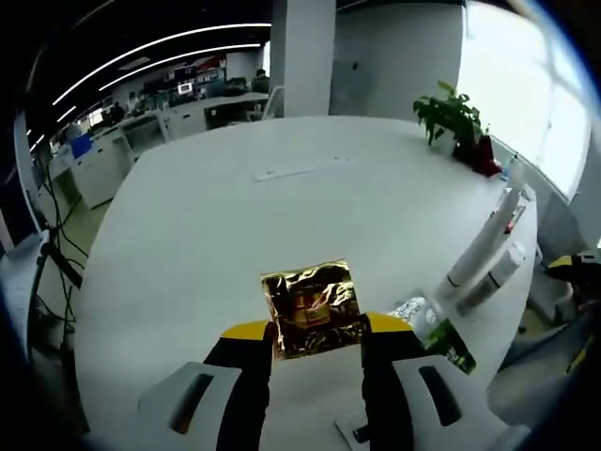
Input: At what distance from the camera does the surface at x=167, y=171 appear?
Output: approx. 49.1 cm
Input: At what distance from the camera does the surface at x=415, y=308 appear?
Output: approx. 21.8 cm
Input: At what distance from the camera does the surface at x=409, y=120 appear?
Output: approx. 211.4 cm
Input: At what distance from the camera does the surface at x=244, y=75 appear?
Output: approx. 387.7 cm
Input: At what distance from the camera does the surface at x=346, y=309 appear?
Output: approx. 11.8 cm
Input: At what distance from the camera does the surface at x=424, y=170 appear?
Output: approx. 54.9 cm
